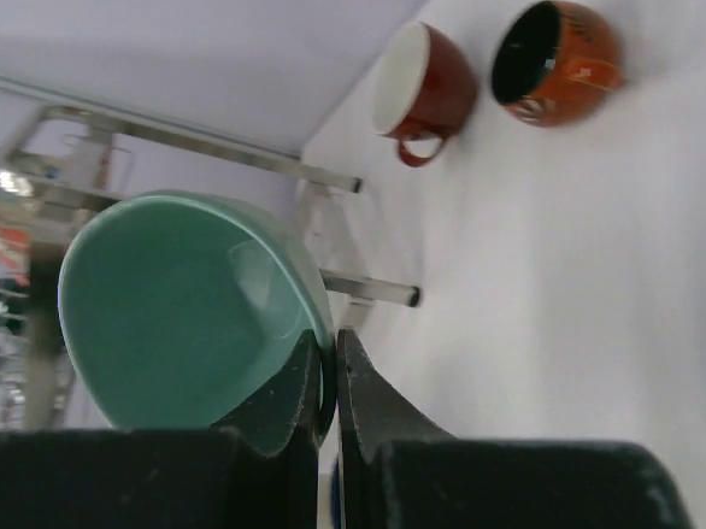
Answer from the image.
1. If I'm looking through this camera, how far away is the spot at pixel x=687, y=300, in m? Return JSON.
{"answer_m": 0.262}
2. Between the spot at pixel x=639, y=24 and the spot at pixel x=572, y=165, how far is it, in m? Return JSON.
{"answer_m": 0.099}
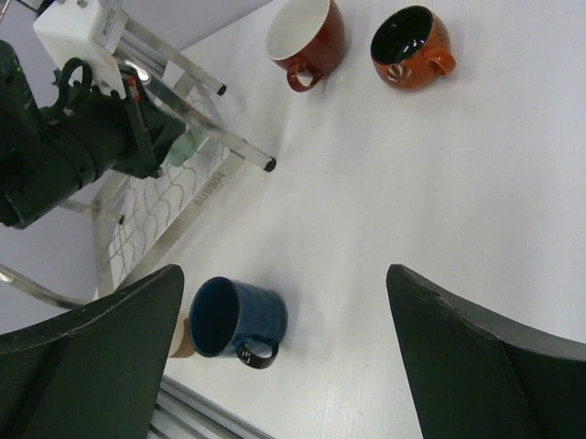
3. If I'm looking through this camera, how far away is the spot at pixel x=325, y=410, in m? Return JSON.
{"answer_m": 0.373}
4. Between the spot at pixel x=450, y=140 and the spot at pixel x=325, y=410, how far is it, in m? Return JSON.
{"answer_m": 0.312}
